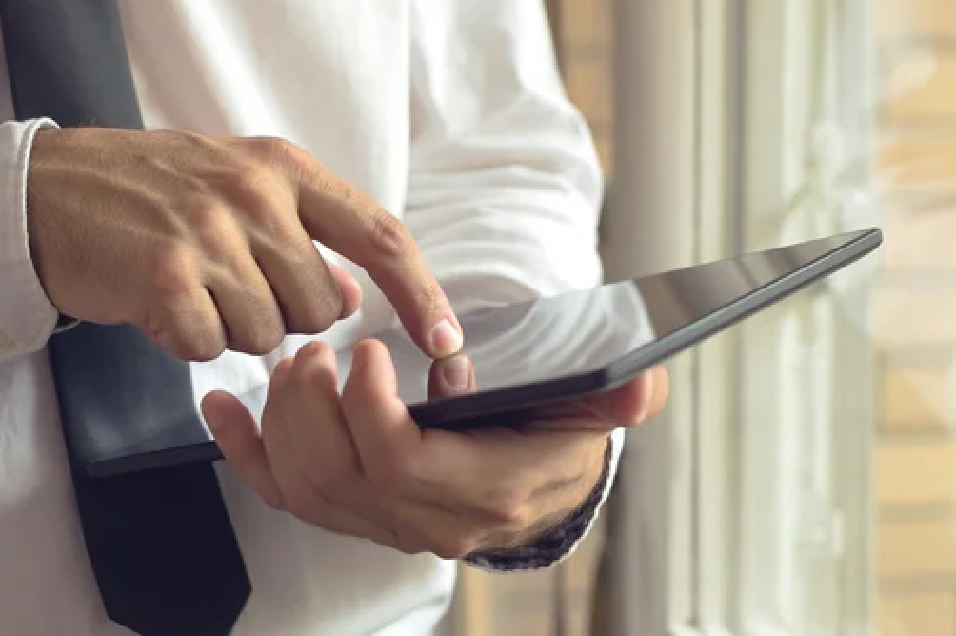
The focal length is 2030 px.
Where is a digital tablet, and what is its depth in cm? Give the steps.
Location: (522, 349)
Edge pixels: (82, 457), (876, 246)
Apparent span = √((876 - 82)² + (457 - 246)²) = 822 px
Actual span ≈ 26.0 cm
Depth = focal length · actual span / apparent span = 2030 · 26.0 / 822 = 64.2 cm
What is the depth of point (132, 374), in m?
0.742
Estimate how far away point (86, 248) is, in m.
0.647
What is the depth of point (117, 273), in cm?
64.2
